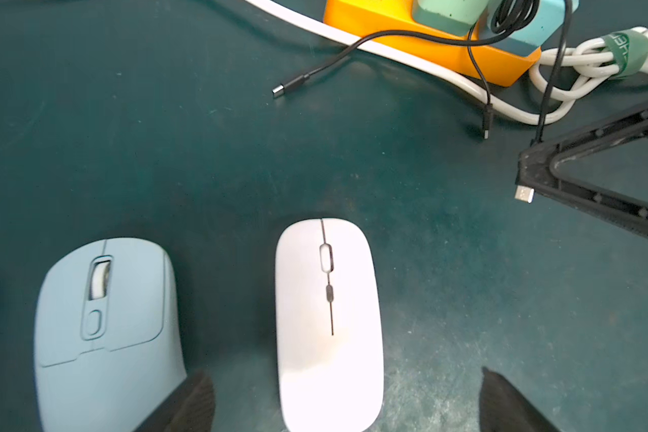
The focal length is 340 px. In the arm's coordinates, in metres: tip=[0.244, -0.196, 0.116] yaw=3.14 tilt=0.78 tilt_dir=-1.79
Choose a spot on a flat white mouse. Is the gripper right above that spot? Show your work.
Flat white mouse: pixel (329, 327)
Where the gripper would land: (310, 355)
Gap right in the picture ≈ 0.010 m
Gap up in the picture ≈ 0.013 m
Picture right, in the arm's axes = (cos(yaw), sin(yaw)) = (cos(3.14), sin(3.14)) = (-1.000, 0.002)
Picture up, in the arm's axes = (-sin(yaw), cos(yaw)) = (-0.002, -1.000)
Move = gap right * picture right + gap up * picture up = 0.010 * (-1.000, 0.002) + 0.013 * (-0.002, -1.000) = (-0.010, -0.013) m
New position = tip + move = (0.244, -0.196) + (-0.010, -0.013) = (0.234, -0.209) m
Length of the move = sqrt((-0.010)^2 + (-0.013)^2) = 0.016 m
Lined up (within 0.02 m)? 0.016 < 0.02, so yes
